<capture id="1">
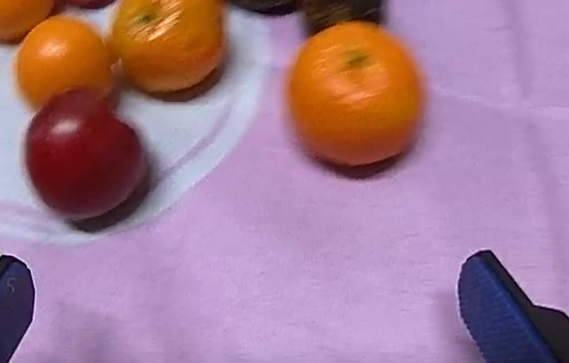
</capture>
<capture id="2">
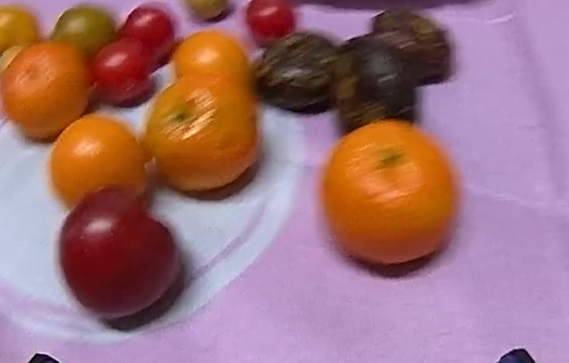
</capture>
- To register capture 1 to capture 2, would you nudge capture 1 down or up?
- down
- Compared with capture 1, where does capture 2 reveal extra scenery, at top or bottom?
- top
